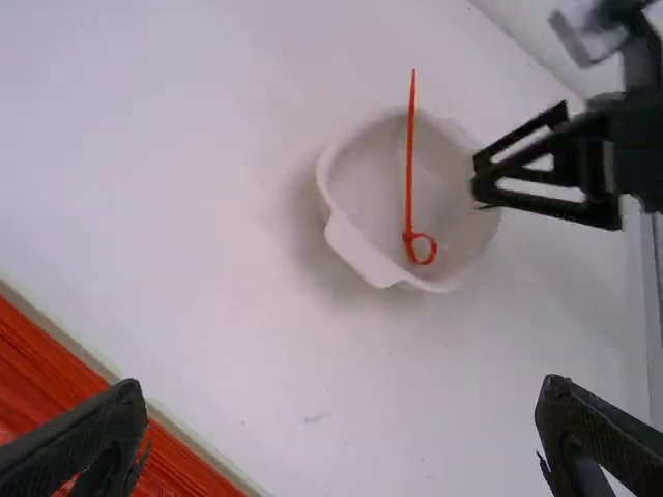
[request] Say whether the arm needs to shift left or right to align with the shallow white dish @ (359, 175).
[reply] right
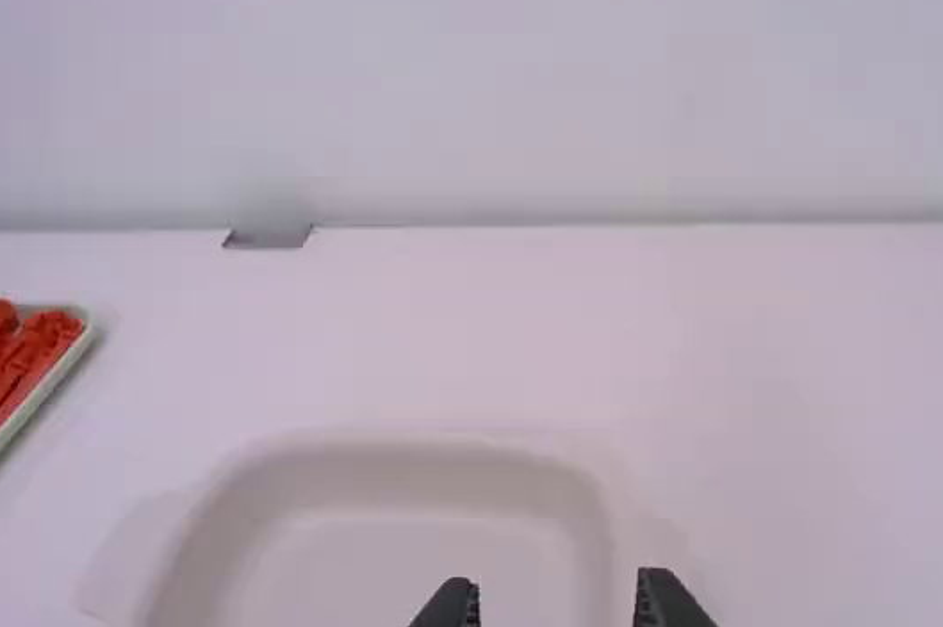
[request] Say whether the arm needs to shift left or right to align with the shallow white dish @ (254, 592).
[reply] left
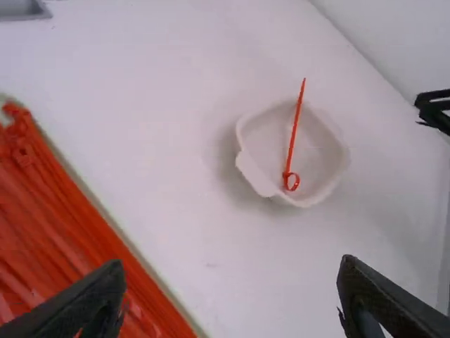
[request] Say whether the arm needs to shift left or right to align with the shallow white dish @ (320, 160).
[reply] right
